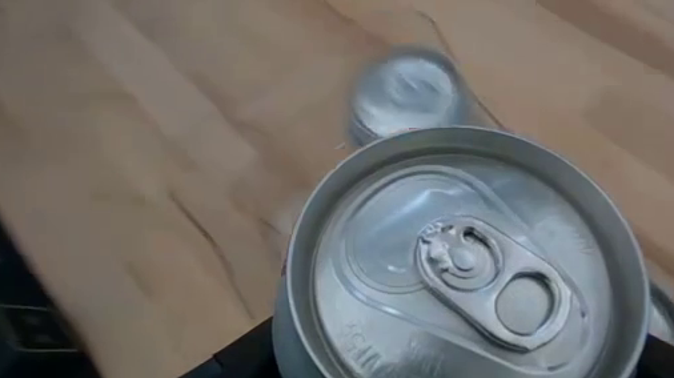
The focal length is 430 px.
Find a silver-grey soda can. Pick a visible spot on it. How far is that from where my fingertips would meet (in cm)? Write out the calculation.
Where the fingertips would meet: pixel (432, 314), depth ≈ 10.9 cm
Silver-grey soda can: pixel (460, 332), depth ≈ 6.6 cm
Ahead = object depth - fingertip depth = 6.6 - 10.9 = -4.3 cm
Right of the fingertips ≈ 0.0 cm
Down from the fingertips ≈ -0.5 cm
Distance = sqrt(ahead^2 + right^2 + down^2) = sqrt((-4.3)^2 + 0.0^2 + (-0.5)^2) = 4.3 cm
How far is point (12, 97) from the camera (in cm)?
42.0
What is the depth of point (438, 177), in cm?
8.0
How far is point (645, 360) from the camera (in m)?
0.071
